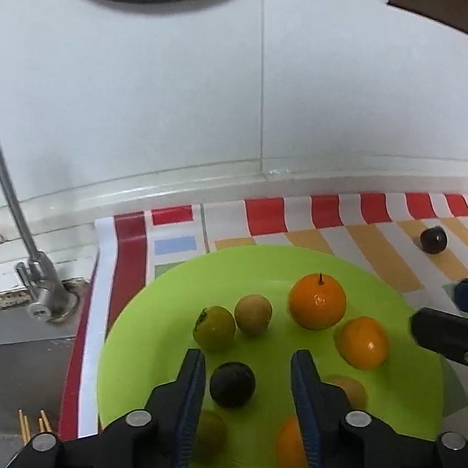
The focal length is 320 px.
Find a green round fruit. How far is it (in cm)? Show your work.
Pixel: (215, 326)
Edges: (207, 350), (222, 307)
Span in pixels = √((222 − 207)² + (350 − 307)²) = 46 px
Actual span ≈ 3.0 cm
Depth = focal length × actual span ÷ span in pixels = 320 × 3.0 ÷ 46 = 20.9 cm
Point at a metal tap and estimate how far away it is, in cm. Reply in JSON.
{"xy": [51, 302], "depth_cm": 23.5}
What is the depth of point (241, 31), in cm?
23.0
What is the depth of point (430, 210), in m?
0.368
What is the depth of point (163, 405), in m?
0.082
